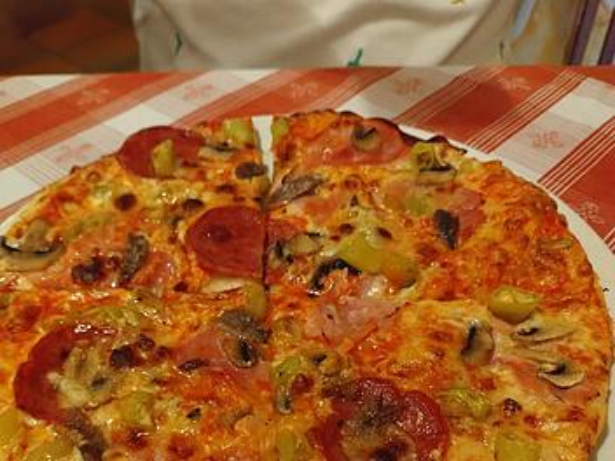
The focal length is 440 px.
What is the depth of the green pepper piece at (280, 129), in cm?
31.6
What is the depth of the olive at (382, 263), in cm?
21.5
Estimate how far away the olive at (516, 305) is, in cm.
19.1
